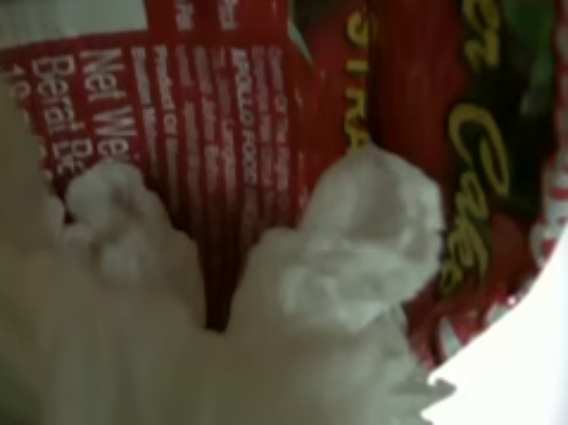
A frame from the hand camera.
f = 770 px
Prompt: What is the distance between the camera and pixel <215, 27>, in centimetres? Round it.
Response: 8 cm

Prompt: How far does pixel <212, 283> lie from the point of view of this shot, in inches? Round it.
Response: 4 in

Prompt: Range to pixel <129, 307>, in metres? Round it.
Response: 0.08 m

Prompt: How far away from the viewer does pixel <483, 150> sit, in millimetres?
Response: 88 mm

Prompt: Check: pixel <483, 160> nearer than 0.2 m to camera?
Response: Yes

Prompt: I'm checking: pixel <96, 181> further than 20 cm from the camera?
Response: No

